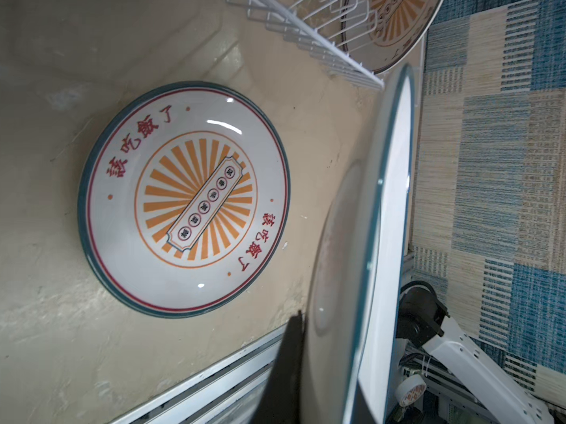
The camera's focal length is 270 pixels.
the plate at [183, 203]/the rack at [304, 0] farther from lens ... rack
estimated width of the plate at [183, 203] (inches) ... 7.8
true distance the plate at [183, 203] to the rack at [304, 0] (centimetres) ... 29.2
